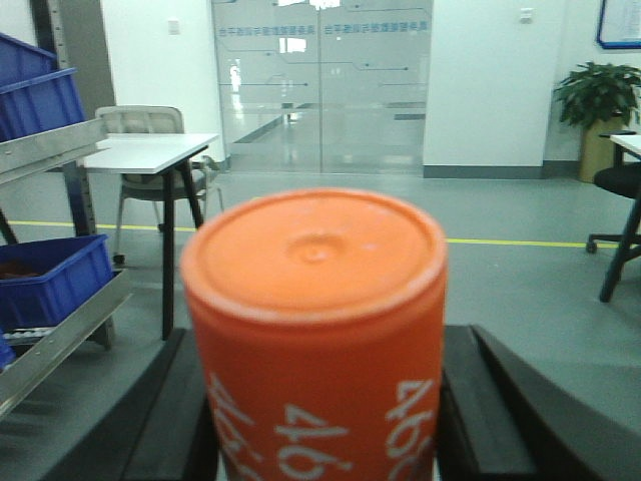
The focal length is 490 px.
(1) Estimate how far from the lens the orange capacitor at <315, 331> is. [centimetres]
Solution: The depth is 6.7 cm.
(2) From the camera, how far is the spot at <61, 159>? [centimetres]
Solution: The camera is 147.3 cm from the spot at <61, 159>.
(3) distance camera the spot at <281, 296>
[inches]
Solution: I'd estimate 2.8 in.
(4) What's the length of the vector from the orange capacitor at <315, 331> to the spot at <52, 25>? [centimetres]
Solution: It comes to 171.7 cm.
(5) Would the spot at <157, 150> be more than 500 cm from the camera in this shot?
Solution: no
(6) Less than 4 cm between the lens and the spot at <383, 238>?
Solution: no
